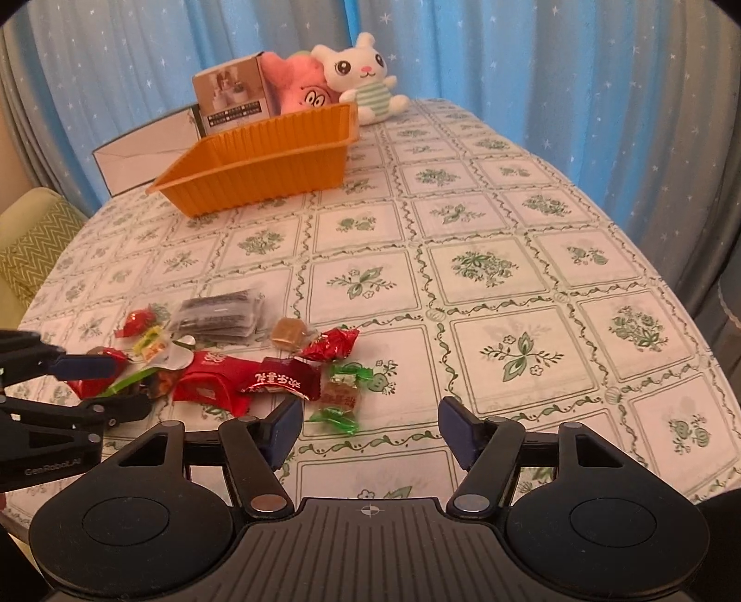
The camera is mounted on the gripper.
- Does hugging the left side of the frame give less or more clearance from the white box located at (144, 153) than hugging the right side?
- less
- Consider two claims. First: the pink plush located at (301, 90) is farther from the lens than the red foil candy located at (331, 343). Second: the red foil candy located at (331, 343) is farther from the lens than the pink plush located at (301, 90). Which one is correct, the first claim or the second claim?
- the first claim
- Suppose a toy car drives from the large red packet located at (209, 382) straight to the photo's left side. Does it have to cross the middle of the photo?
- no
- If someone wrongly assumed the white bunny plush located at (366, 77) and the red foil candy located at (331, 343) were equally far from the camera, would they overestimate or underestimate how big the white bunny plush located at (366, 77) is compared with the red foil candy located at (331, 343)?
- underestimate
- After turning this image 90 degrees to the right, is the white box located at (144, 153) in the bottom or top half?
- top
